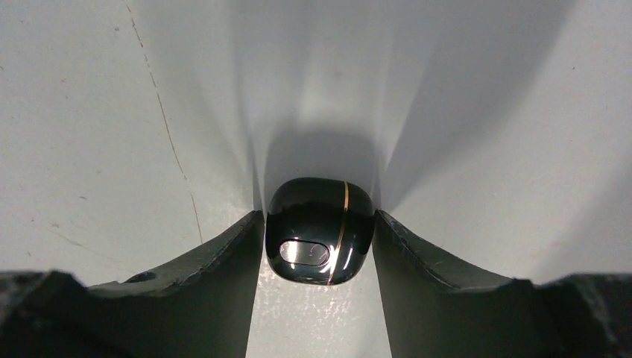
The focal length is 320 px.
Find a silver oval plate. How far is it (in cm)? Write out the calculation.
Position in the image: (304, 253)
Endpoints: (279, 250), (329, 255)
Apparent span = √((329 - 279)² + (255 - 250)²) = 50 px
Actual span ≈ 2.0 cm
Distance = focal length · actual span / apparent span = 320 · 2.0 / 50 = 12.8 cm
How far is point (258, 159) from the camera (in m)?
0.134
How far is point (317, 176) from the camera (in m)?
0.138
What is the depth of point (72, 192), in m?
0.144
